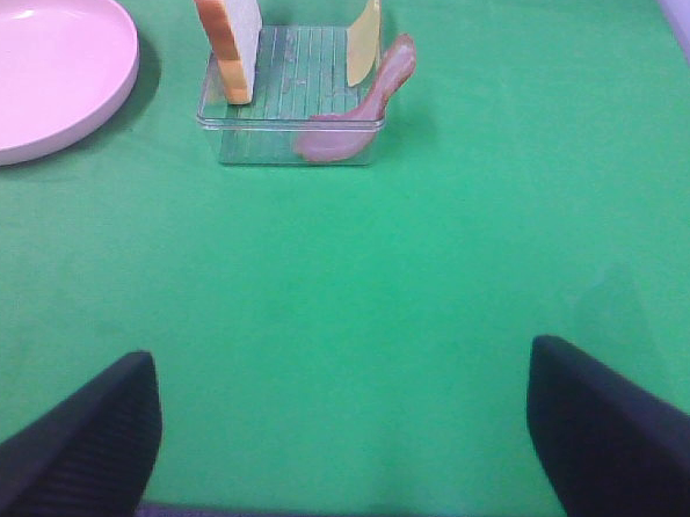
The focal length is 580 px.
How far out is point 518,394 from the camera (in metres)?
0.335

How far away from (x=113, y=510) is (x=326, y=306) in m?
0.267

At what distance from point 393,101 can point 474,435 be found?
0.268m

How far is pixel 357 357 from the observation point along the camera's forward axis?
34.6cm

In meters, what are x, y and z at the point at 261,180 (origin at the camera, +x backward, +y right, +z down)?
(-0.420, -0.061, -0.057)

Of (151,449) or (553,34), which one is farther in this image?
(553,34)

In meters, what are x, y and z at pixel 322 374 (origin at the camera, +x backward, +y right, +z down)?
(-0.340, -0.013, 0.067)

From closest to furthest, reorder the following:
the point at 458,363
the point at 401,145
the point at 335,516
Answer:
the point at 335,516 < the point at 458,363 < the point at 401,145

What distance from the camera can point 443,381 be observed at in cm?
33.8

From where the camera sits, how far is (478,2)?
54.1 cm

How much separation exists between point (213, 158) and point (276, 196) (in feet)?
0.201

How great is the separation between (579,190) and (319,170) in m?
0.187

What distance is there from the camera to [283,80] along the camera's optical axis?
0.481m

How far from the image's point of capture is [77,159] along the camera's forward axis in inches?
16.89

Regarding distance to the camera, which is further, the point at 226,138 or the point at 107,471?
the point at 226,138

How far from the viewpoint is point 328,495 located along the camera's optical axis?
0.306 metres

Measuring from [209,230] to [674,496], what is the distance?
1.147ft

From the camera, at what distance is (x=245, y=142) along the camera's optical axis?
1.328 ft

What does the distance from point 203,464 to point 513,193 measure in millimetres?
270

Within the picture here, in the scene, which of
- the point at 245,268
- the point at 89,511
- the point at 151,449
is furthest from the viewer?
the point at 245,268

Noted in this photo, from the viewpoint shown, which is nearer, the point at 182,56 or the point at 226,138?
the point at 226,138

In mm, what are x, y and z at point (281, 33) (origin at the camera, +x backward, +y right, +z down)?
(-517, -58, -204)

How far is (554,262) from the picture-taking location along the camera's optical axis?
383 mm
